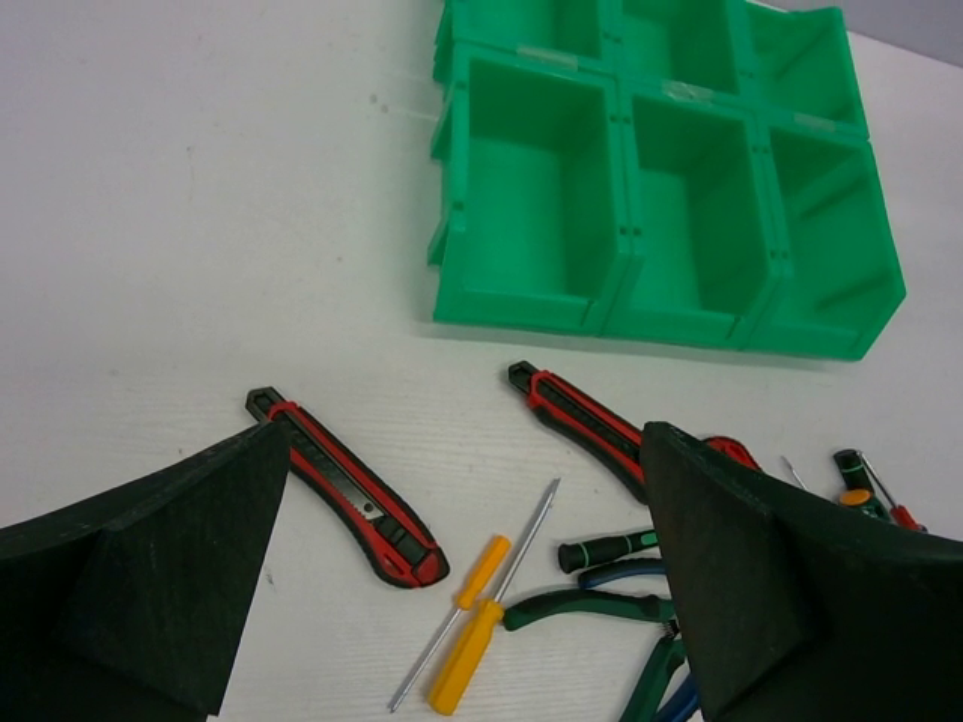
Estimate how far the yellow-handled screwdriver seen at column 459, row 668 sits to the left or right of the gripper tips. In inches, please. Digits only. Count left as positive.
0.4
